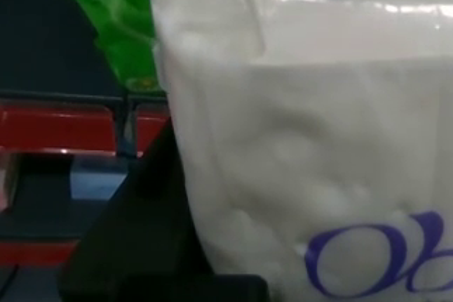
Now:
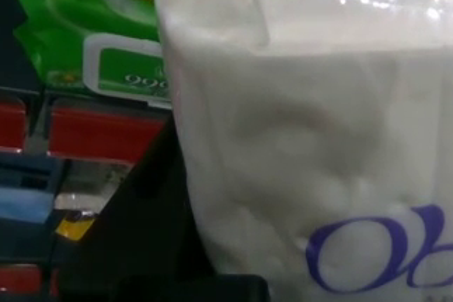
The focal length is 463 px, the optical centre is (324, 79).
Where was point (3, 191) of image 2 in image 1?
[114, 177]
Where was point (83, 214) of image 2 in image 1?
hidden
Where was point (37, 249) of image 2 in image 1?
hidden
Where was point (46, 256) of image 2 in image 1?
hidden
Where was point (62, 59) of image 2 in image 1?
[136, 68]
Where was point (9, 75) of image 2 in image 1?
[95, 83]
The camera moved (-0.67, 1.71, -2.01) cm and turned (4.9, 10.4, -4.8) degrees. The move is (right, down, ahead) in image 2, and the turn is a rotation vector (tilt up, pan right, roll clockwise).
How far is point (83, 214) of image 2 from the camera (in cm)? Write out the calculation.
Same point in image 1: hidden, so can't triangulate
Estimated depth ~ 64.9 cm
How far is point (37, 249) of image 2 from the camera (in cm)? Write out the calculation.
Same point in image 1: hidden, so can't triangulate
Estimated depth ~ 62.7 cm
